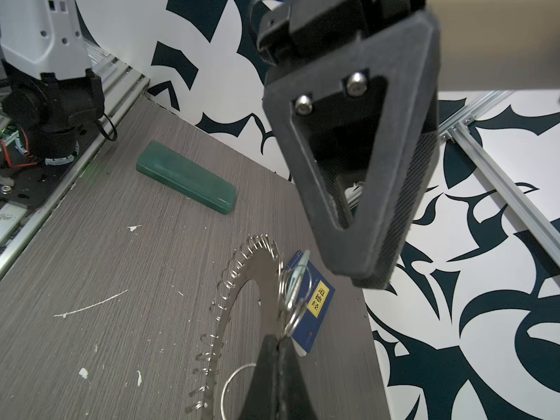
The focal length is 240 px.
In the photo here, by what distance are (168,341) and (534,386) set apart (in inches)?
23.98

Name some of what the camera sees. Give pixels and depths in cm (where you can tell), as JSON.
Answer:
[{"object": "keys", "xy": [296, 277]}, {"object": "blue booklet", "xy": [314, 302], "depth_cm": 52.9}, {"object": "dark green case", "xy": [186, 177], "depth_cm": 47.7}]

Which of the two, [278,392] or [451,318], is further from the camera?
[451,318]

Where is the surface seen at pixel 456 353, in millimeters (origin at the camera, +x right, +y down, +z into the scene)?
(376, 285, 501)

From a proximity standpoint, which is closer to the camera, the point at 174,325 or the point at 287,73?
the point at 287,73

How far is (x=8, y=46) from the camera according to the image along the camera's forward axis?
25.0cm

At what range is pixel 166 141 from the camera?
526 mm

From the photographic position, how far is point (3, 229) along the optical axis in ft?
0.95

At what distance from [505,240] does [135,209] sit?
74.1cm

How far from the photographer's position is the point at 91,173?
1.285 feet

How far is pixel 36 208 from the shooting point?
0.32 metres

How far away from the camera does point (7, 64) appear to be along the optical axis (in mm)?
262

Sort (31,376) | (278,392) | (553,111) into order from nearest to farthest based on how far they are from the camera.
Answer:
(278,392)
(31,376)
(553,111)

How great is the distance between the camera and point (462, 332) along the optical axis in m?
0.51

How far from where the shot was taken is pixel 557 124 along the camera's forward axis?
0.51 m

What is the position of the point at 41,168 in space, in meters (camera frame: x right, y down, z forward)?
(-0.349, -0.058, 0.339)

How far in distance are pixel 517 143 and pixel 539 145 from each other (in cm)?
3.8

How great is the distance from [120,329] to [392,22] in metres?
0.40
